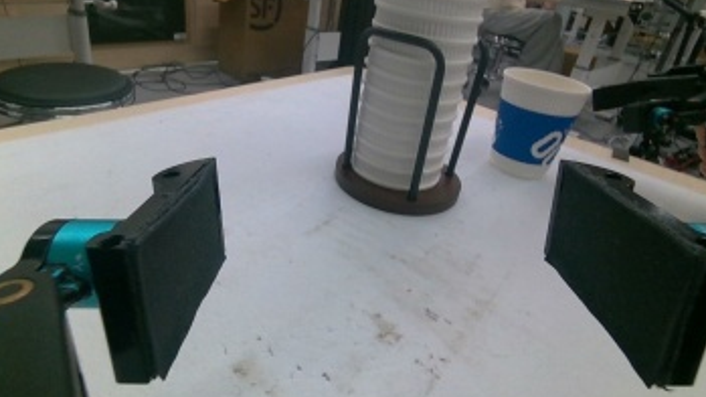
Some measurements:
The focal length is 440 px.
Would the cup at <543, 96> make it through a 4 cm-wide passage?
No.

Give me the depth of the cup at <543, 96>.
Roughly 386 mm.

